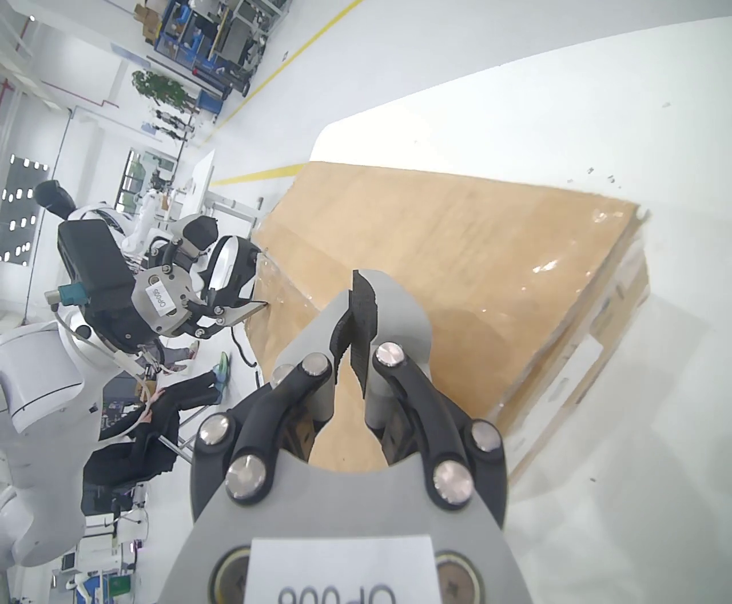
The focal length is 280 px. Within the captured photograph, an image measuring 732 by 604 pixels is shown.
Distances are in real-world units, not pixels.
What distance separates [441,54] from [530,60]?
132.5 centimetres

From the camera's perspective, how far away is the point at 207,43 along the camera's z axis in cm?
353.0

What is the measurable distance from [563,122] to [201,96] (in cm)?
581.1

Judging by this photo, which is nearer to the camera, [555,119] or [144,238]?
[555,119]

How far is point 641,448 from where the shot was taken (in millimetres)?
185

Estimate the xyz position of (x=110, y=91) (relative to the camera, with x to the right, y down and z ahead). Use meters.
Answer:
(-3.933, -3.187, 3.994)

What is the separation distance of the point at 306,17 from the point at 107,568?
23.270 ft

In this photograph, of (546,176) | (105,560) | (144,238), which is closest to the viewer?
(546,176)

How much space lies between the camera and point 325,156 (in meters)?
0.637

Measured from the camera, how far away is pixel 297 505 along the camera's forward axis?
0.174 feet

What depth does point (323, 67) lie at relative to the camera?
2166 millimetres

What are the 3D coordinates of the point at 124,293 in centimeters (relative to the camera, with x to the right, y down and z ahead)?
(-18.8, 0.2, 21.4)

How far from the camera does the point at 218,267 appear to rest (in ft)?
7.075

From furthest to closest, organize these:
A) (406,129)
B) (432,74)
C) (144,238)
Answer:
(144,238)
(432,74)
(406,129)

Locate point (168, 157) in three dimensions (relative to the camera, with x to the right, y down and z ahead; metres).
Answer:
(-3.437, -2.449, 4.834)

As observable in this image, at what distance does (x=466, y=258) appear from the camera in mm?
141

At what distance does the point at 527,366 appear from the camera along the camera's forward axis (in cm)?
10.8

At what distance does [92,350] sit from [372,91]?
6.158 feet

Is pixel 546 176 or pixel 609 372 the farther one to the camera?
pixel 546 176

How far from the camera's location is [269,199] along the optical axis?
2.406 m

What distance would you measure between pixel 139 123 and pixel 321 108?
4455mm

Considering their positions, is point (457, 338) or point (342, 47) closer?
point (457, 338)

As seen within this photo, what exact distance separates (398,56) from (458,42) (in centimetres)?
42.4
